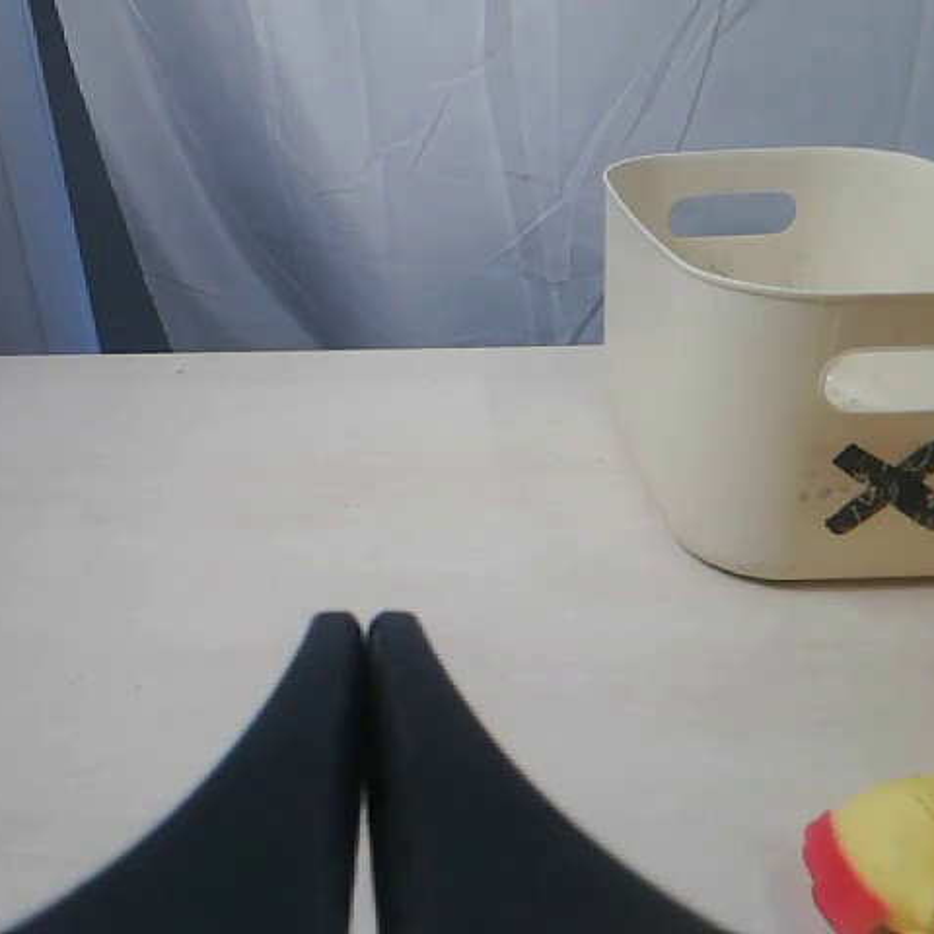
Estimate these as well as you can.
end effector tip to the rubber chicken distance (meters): 0.240
